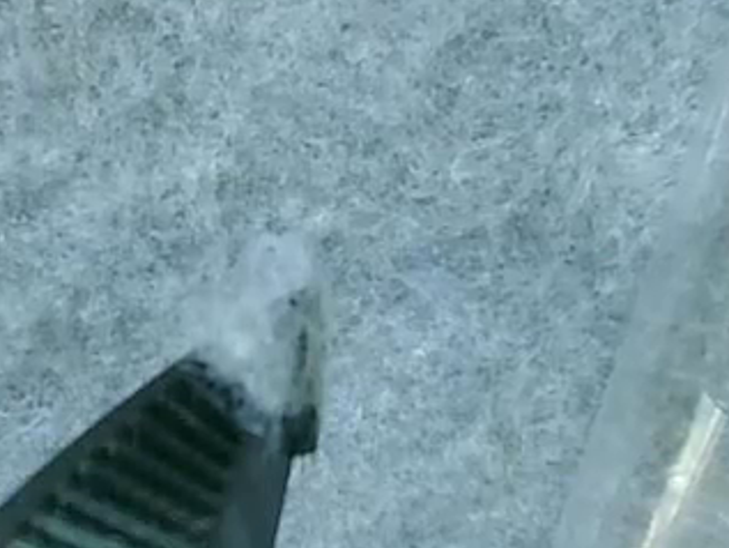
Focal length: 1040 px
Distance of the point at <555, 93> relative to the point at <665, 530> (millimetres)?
70 millimetres.
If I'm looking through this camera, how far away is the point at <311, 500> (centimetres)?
17.0 centimetres.
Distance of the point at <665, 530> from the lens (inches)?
6.4 inches.
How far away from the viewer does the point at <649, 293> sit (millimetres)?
150 millimetres.
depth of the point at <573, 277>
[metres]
0.150 metres.
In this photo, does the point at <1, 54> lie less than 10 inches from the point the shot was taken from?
Yes.
